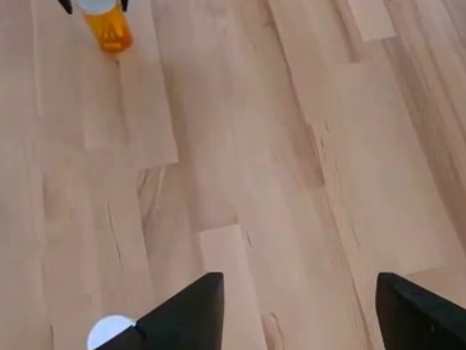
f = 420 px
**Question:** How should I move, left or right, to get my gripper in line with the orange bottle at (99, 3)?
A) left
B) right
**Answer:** A

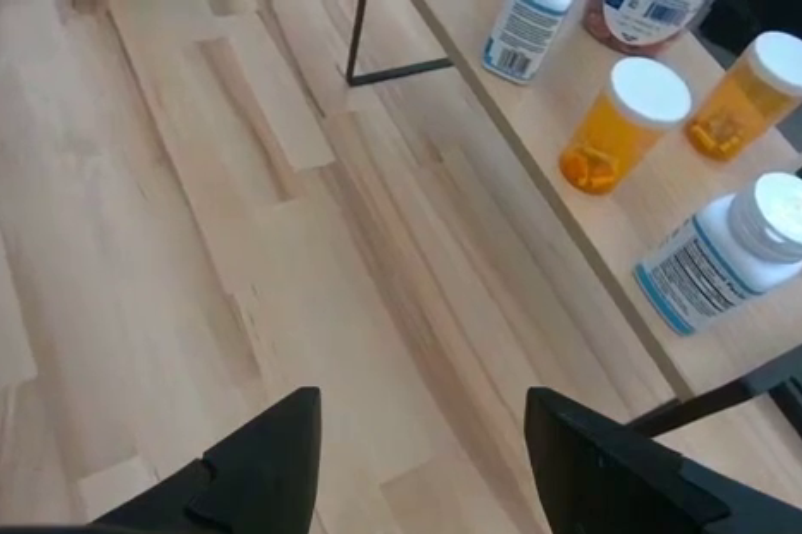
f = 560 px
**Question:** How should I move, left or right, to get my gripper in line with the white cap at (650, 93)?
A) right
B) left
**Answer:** A

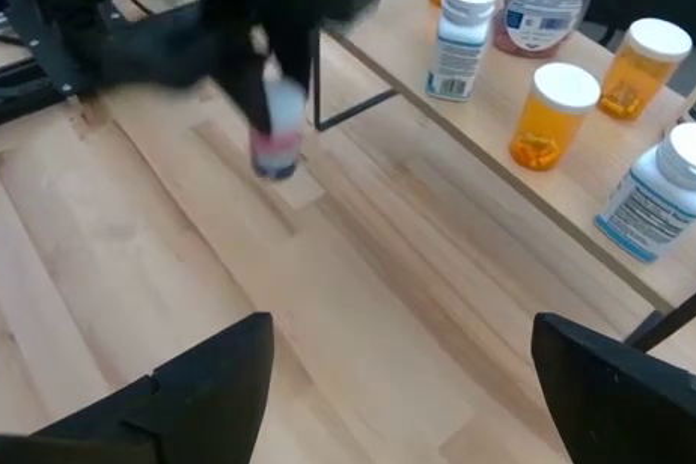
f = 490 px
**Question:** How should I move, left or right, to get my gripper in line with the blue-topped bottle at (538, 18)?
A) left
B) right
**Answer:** B

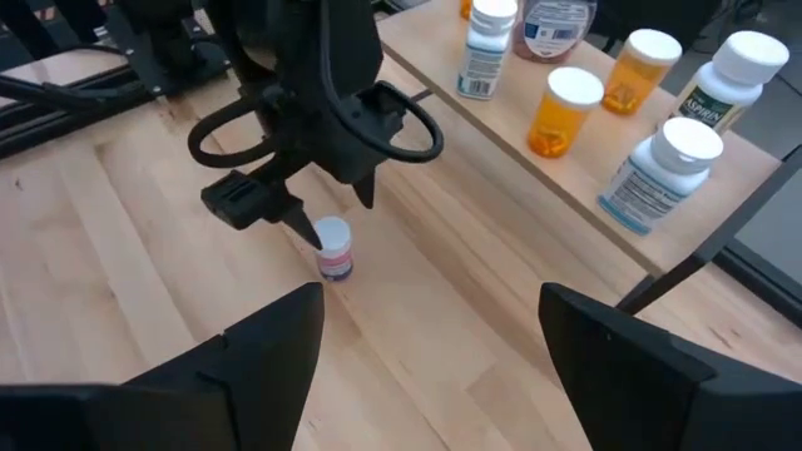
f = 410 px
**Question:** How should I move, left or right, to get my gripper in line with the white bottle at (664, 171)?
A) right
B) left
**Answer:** A

